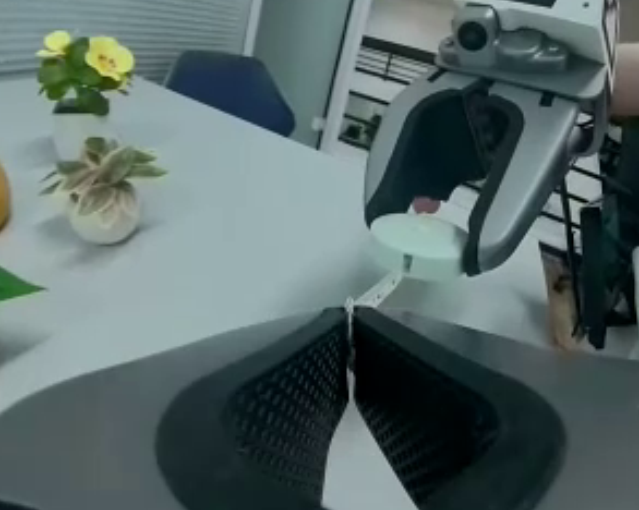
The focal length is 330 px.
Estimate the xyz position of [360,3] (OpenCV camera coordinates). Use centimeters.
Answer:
(23.5, -148.5, 156.3)

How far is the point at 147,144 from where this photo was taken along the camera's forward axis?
1.406 feet

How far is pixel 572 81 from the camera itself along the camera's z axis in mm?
123

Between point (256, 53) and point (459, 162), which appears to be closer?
point (459, 162)

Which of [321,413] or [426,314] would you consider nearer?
[321,413]

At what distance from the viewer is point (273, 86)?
0.939m

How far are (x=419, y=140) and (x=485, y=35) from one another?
0.073 m

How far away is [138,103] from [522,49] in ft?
2.124

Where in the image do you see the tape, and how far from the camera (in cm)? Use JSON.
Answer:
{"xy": [419, 245], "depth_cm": 14.4}

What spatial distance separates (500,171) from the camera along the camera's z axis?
0.447 feet

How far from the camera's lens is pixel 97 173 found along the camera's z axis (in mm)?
231

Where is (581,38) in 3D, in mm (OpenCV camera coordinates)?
(131, -98, 109)

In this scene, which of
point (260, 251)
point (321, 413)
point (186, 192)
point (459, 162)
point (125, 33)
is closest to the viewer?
point (321, 413)

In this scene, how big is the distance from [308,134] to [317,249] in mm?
1950

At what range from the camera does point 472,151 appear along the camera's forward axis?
7.84 inches

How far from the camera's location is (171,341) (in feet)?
0.733

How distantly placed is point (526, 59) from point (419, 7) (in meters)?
2.979

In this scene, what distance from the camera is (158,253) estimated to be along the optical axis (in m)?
0.281
